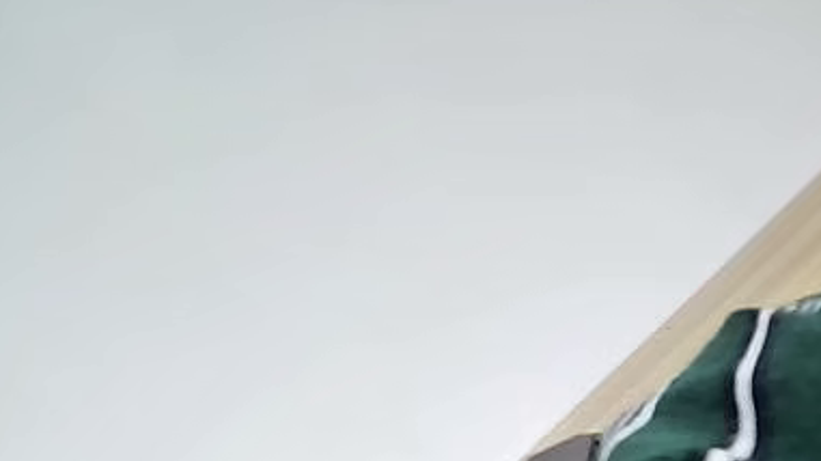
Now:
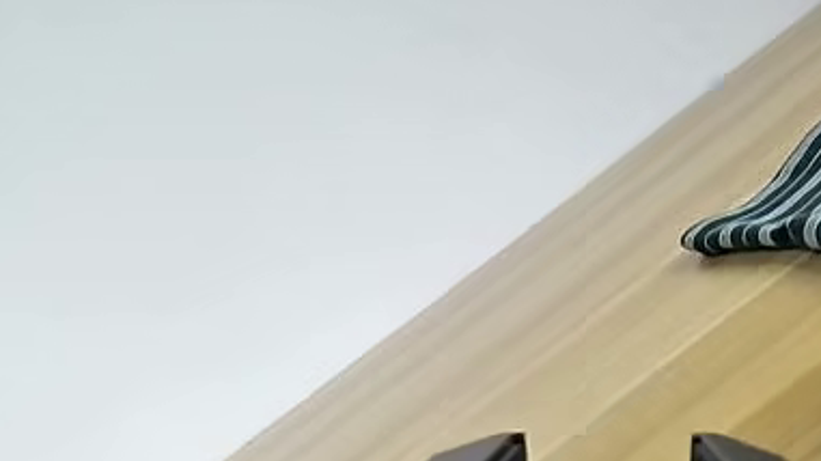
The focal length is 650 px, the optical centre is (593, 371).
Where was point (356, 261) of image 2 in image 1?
[517, 390]
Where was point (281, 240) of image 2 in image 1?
[450, 378]
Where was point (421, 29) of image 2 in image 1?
[562, 168]
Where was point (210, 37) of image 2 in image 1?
[382, 211]
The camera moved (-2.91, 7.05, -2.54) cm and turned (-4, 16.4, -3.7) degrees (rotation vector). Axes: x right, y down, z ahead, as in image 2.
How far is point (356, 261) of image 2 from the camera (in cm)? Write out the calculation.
Match in image 1: (517, 390)
Lens distortion: small
Corrected for the turn = (517, 390) rotated by (4, -16.4, 3.7) degrees = (316, 332)
Disparity in y = 332 − 261 = 71 px
Pixels from centre = 332 − 371 = -39 px
Depth = (focal length × move down − pixels from centre × move ahead) ÷ disparity = (650 × 7.05 − (-39) × (-2.54)) ÷ 71 = (4582.5 − 99.06) ÷ 71 = 4483.44 ÷ 71 = 63.1 cm
